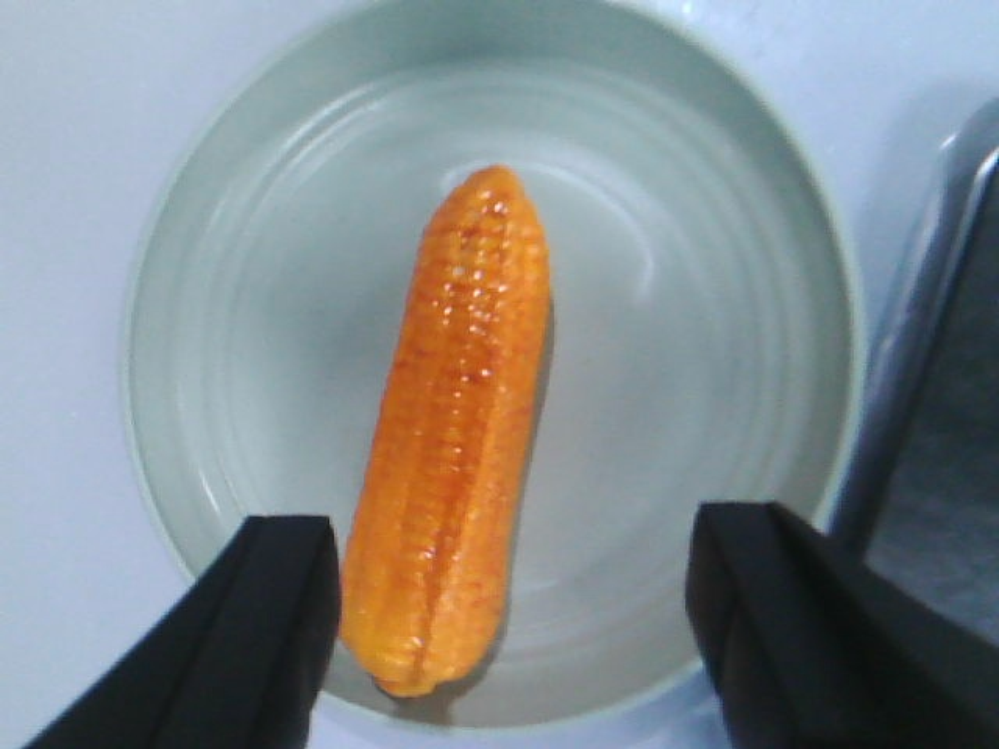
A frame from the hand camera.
> how long the corn at 455,453 in real life
The length of the corn at 455,453 is about 0.136 meters.
> Does the corn at 455,453 measure less than 0.02 meters from side to side?
No.
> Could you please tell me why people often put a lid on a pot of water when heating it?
A lid traps the heat, so the water boils sooner.
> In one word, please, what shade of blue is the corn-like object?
Orange
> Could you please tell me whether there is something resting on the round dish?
Yes, there is something resting on the round dish.
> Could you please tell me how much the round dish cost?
Sorry, I can't tell its price.
